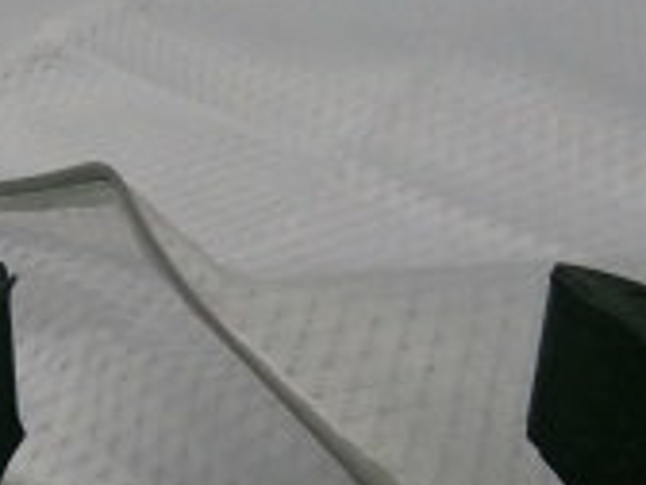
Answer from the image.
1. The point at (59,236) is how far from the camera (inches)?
8.7
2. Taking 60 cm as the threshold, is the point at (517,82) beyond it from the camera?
no
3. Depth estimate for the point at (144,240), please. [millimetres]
216
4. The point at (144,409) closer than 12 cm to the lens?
no
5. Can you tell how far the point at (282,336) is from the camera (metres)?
0.195
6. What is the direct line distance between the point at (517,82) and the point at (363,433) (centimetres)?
14.7
